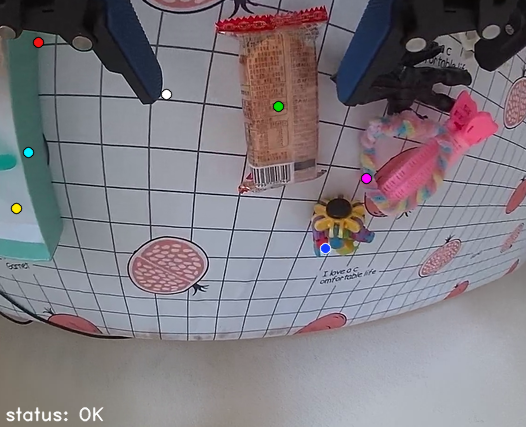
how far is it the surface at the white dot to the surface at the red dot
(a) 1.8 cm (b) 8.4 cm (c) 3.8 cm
b
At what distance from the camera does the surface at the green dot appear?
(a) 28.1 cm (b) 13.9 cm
b
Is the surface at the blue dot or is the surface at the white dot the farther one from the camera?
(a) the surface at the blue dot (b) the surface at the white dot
a
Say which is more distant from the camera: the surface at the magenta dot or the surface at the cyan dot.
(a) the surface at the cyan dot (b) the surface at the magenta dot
b
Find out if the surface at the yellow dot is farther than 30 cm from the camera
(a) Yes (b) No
b
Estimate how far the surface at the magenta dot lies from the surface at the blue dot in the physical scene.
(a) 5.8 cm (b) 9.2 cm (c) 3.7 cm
a
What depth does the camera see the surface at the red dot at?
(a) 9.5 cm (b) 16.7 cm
a
